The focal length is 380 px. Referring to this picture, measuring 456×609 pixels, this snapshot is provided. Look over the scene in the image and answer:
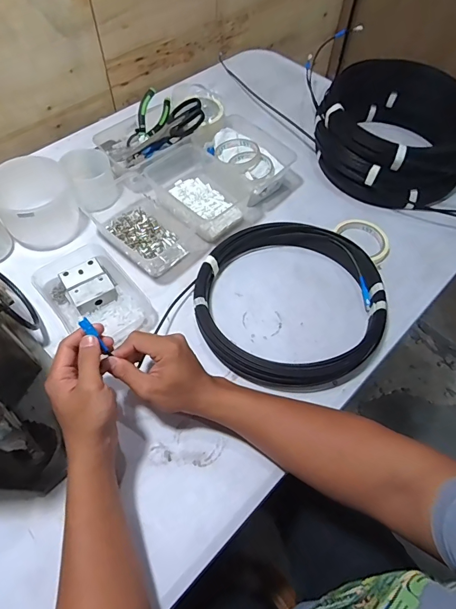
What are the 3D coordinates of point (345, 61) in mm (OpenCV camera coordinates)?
(453, -934, 1461)

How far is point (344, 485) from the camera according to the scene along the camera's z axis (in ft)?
1.312

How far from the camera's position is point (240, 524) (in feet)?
1.421

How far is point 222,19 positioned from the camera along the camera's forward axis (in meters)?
1.033

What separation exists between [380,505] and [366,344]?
0.683 feet

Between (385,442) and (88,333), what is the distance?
0.335 m

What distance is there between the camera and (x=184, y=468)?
1.527 feet

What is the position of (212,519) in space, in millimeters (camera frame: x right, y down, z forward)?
(-18, 244, 433)

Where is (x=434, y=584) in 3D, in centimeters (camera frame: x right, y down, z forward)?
(15.4, 20.9, 28.4)

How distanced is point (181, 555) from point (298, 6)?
4.879ft

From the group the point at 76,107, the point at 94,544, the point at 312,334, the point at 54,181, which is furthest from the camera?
the point at 76,107

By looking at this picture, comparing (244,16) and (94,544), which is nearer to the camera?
(94,544)

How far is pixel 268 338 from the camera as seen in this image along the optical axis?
566 millimetres

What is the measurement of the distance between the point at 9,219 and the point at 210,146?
37.4 centimetres

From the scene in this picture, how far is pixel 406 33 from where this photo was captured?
3.969 ft

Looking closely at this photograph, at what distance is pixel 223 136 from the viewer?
72.1cm

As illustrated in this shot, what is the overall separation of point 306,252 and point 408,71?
16.67 inches

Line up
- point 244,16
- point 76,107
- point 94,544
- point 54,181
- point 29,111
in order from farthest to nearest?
point 244,16
point 76,107
point 29,111
point 54,181
point 94,544

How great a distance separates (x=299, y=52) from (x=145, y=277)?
3.969 feet

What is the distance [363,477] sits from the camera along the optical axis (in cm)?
39.3

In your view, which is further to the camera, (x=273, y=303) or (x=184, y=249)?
(x=184, y=249)

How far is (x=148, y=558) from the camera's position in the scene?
412 mm

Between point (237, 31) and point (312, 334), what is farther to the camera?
point (237, 31)
